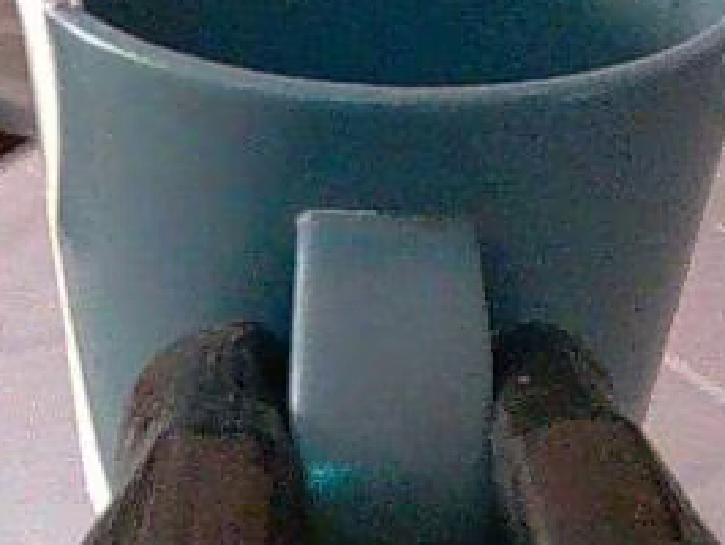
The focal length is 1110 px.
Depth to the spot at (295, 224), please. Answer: I'd estimate 8.9cm.
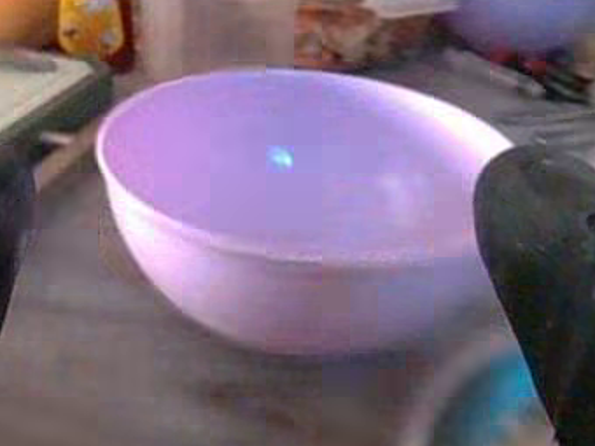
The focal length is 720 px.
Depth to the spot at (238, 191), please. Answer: I'd estimate 27.8cm.
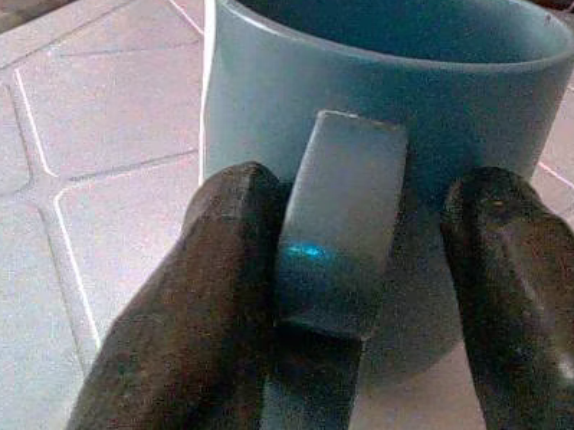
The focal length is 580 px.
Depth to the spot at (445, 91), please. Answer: I'd estimate 8.6cm.
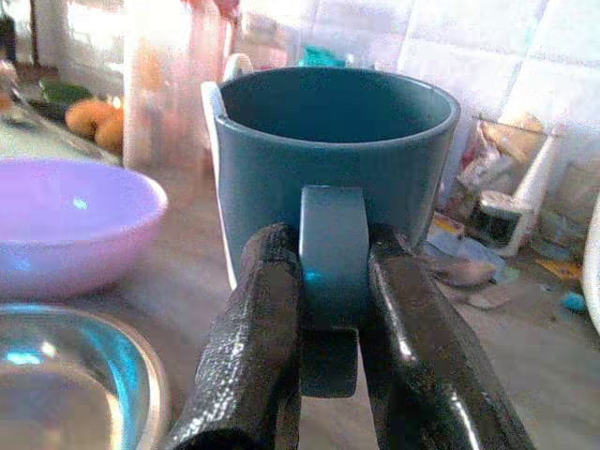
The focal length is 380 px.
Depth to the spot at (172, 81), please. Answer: I'd estimate 36.9cm.
